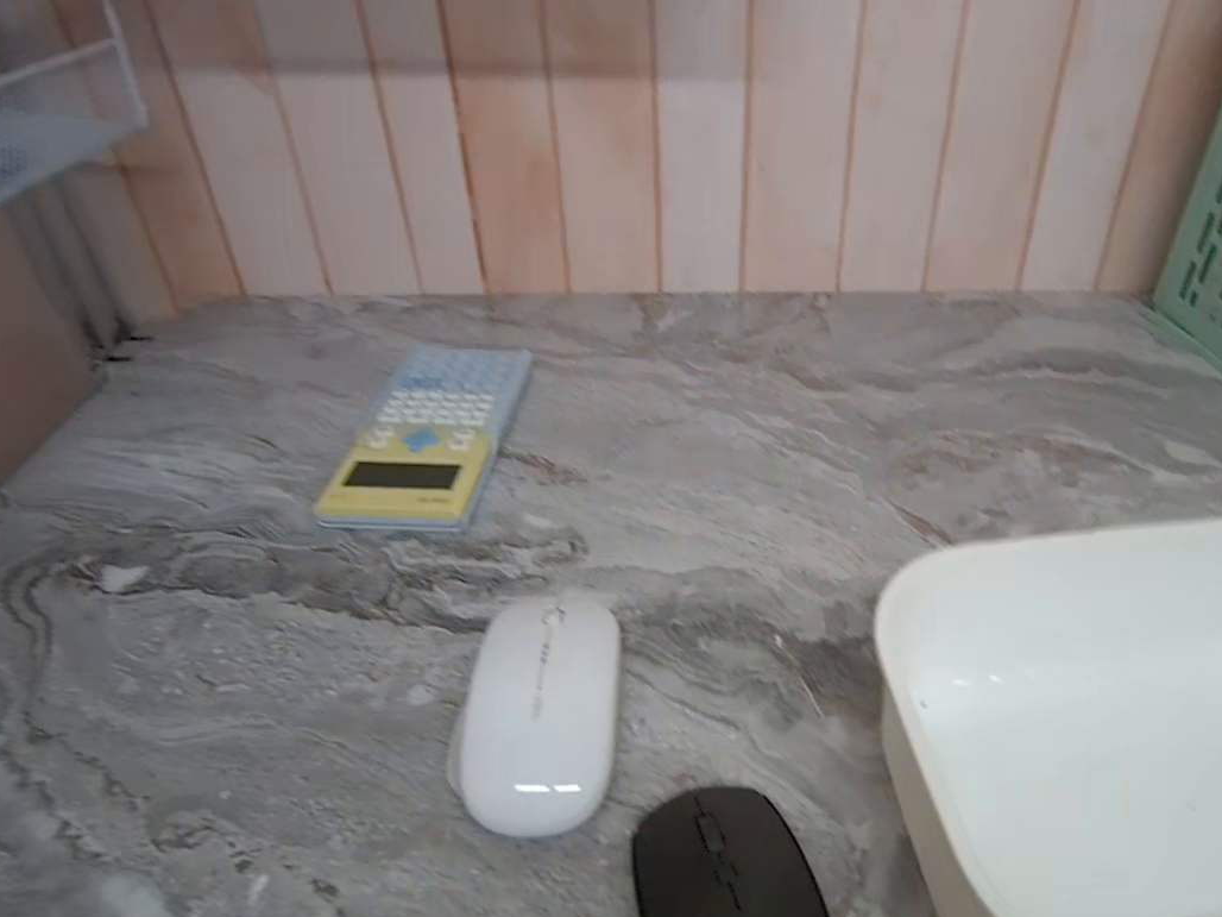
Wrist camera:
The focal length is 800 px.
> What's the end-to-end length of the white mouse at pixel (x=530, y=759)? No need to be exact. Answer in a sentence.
That's around 9 cm.
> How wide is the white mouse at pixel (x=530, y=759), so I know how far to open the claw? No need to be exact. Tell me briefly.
Roughly 6 cm.
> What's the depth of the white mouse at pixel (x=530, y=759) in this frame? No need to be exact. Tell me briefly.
29 cm or so.
